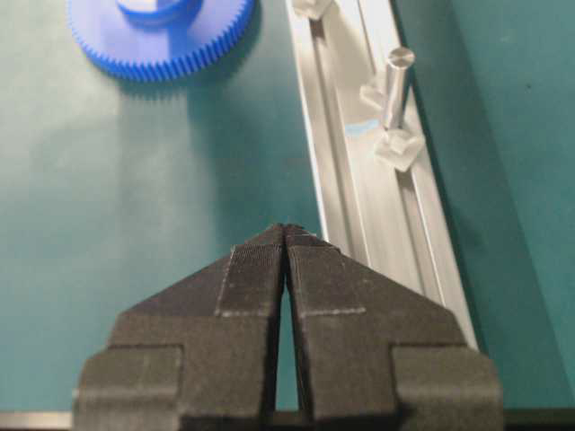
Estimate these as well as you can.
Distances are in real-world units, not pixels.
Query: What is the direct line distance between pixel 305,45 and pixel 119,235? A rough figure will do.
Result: Around 15 cm.
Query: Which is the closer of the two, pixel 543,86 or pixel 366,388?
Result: Going with pixel 366,388.
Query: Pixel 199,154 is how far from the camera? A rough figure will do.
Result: I'd say 33 cm.
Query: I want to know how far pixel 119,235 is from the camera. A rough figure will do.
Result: Looks like 32 cm.
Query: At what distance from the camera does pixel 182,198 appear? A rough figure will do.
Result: That's 32 cm.
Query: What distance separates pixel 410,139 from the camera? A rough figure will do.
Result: Roughly 29 cm.
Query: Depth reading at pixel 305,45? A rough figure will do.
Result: Close to 33 cm.
